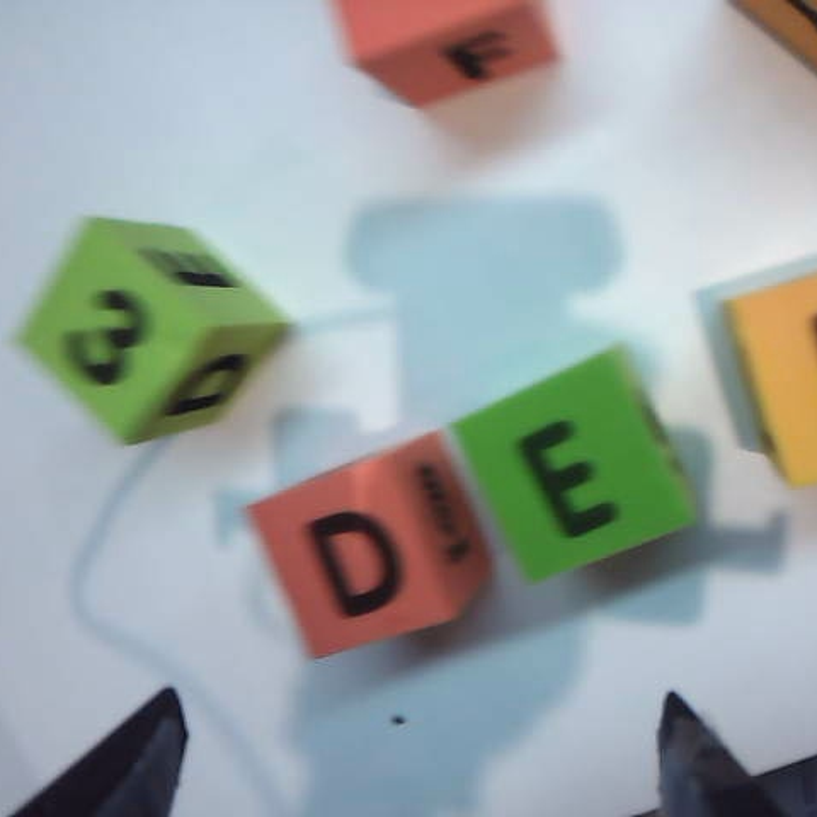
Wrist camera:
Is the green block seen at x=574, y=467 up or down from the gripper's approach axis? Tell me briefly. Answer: Move the gripper down.
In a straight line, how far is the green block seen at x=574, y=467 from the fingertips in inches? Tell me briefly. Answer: Estimated at 4.7 inches.
